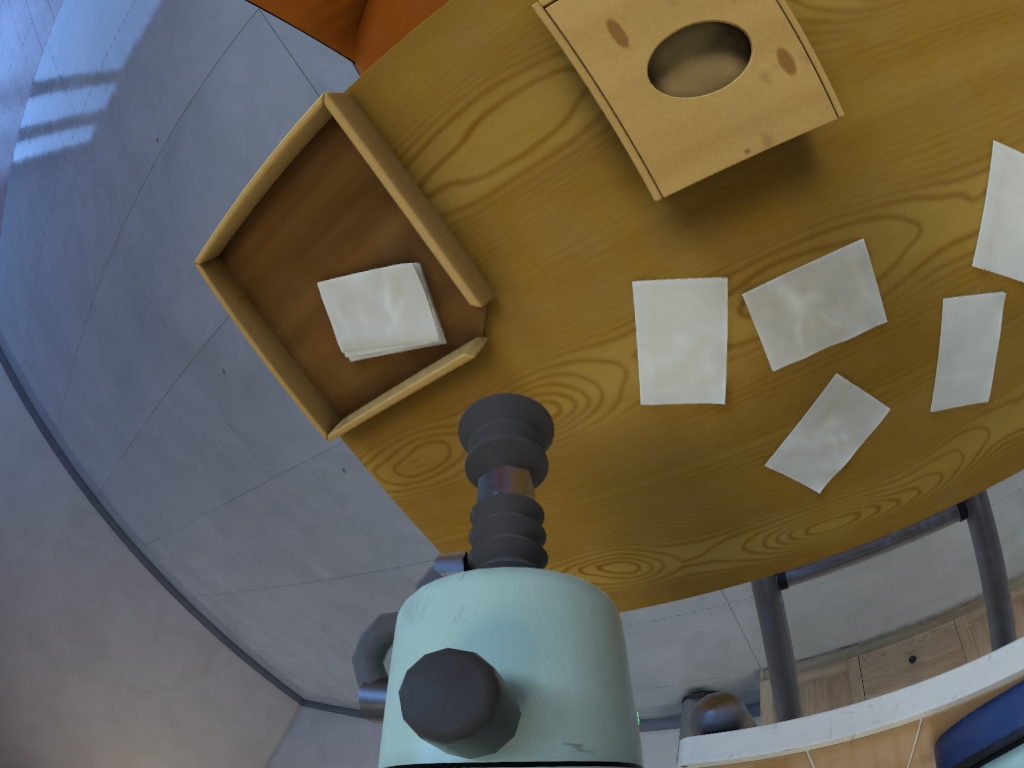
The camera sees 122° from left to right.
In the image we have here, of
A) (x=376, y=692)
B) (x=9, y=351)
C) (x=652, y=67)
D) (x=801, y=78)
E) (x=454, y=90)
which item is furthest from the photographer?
(x=9, y=351)

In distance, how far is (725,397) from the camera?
1.171ft

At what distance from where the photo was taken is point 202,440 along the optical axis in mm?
1910

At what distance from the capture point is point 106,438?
92.05 inches

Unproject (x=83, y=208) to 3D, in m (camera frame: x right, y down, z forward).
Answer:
(-1.908, -0.781, 1.442)

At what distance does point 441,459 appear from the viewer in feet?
1.540

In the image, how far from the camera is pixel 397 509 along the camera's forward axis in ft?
5.621

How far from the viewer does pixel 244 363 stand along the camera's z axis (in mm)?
1566

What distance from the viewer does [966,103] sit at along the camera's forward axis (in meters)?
0.187

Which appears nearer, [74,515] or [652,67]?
[652,67]

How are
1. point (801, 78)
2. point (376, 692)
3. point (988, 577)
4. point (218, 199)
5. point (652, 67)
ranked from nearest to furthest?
point (376, 692) < point (801, 78) < point (652, 67) < point (988, 577) < point (218, 199)

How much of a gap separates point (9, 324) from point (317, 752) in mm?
4377

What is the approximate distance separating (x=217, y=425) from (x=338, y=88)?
1.482 meters

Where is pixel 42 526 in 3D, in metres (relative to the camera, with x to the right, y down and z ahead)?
(-3.866, 1.173, 2.494)

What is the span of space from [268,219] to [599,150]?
0.291m

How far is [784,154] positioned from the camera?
258mm

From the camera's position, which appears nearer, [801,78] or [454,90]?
[801,78]

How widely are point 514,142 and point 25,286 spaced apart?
3540mm

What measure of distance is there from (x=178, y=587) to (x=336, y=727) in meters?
1.874

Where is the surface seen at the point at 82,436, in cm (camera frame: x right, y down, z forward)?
(-312.2, 38.2, 250.8)

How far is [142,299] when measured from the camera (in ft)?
5.185

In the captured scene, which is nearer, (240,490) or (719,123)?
(719,123)

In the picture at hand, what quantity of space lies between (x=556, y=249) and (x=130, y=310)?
2.162m
